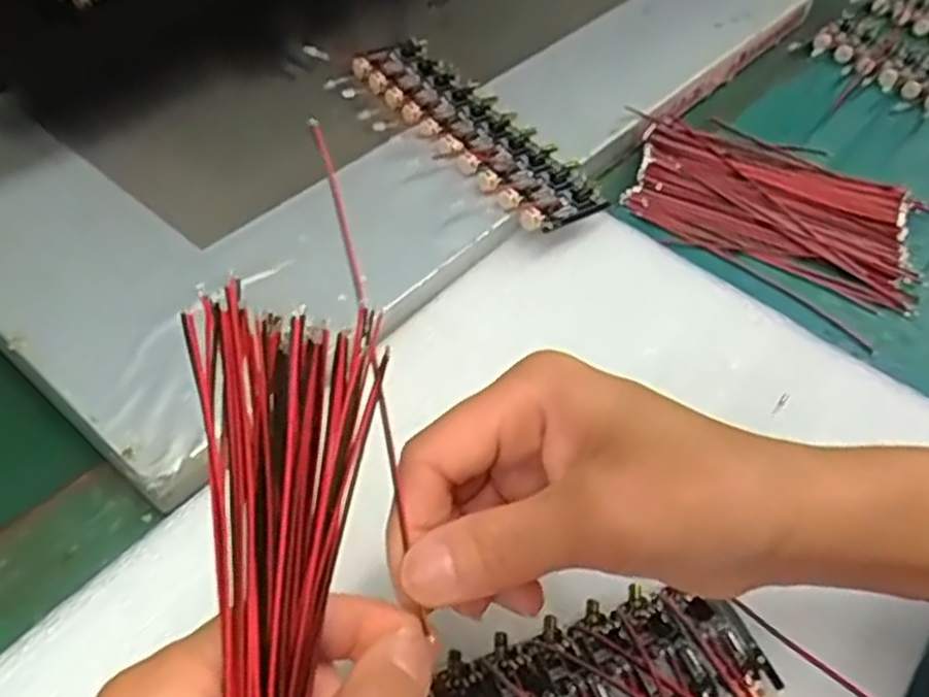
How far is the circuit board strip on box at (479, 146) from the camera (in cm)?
40.7
